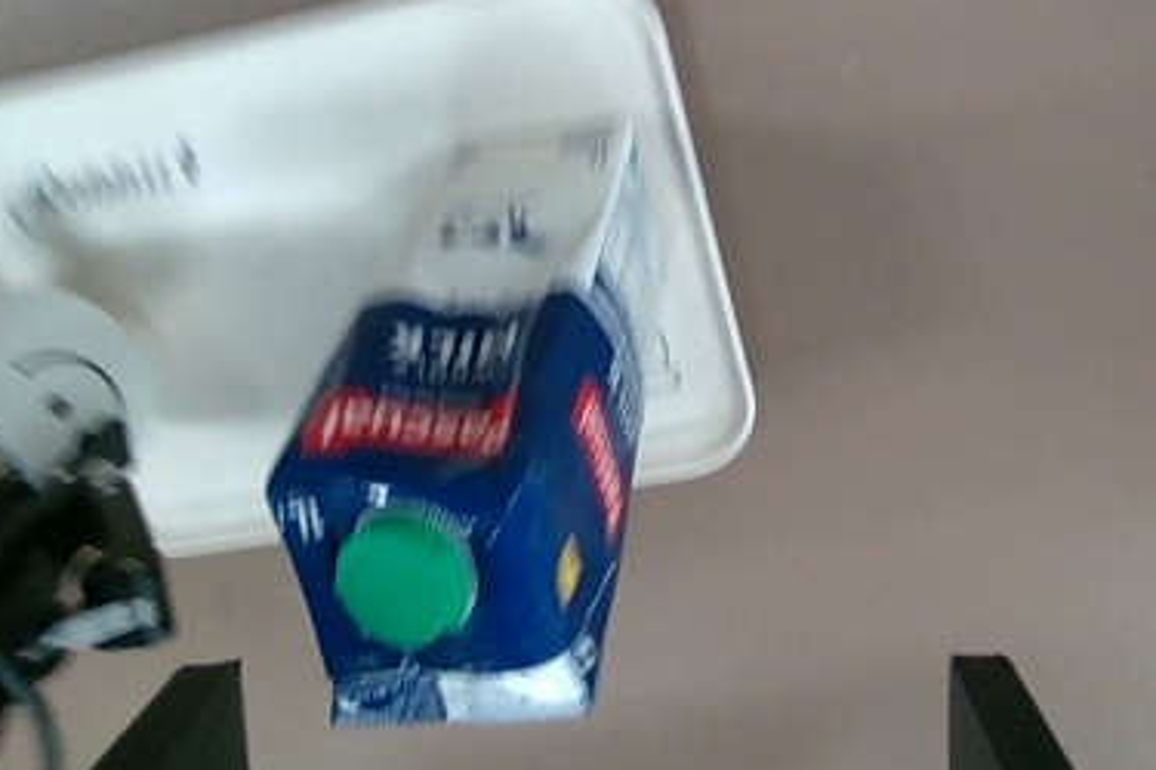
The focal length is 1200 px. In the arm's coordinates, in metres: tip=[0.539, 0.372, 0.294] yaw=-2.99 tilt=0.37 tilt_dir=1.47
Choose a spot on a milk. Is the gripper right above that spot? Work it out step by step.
Milk: pixel (467, 482)
Where the gripper would land: (713, 31)
Offset right in the picture: about -0.045 m
Offset up in the picture: about -0.046 m
Picture right, in the arm's axes = (cos(yaw), sin(yaw)) = (cos(-2.99), sin(-2.99)) = (-0.989, -0.151)
Picture up, in the arm's axes = (-sin(yaw), cos(yaw)) = (0.151, -0.989)
Move = offset right * picture right + offset up * picture up = -0.045 * (-0.989, -0.151) + (-0.046) * (0.151, -0.989) = (0.038, 0.052) m
New position = tip + move = (0.539, 0.372) + (0.038, 0.052) = (0.577, 0.424) m
Length of the move = sqrt(0.038^2 + 0.052^2) = 0.064 m
Lined up (within 0.02 m)? 0.064 >= 0.02, so no
